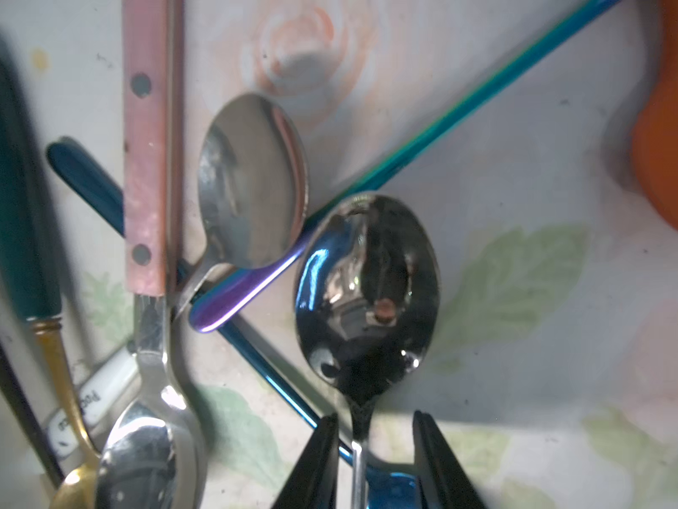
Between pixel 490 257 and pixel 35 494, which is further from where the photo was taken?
pixel 35 494

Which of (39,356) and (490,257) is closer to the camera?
(490,257)

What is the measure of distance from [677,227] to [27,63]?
0.680 ft

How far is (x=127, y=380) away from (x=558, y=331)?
0.509 ft

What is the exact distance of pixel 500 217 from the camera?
0.083 meters

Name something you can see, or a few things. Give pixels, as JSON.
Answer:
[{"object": "silver spoon", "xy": [368, 291]}]

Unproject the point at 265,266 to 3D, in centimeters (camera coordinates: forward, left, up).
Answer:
(9.6, 2.4, -0.4)

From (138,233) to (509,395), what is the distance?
0.132m

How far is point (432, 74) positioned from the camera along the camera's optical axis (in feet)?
0.267

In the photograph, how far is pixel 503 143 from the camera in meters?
0.080

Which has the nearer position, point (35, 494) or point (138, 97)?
point (138, 97)

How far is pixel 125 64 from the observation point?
0.092 metres

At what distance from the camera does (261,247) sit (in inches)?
3.47

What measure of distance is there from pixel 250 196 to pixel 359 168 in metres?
0.034

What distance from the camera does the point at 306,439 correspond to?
0.271 ft

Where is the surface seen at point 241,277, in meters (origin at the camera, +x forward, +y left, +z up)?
(0.098, 0.032, -0.007)

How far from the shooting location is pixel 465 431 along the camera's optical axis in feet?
0.316

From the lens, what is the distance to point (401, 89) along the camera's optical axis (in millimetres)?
84
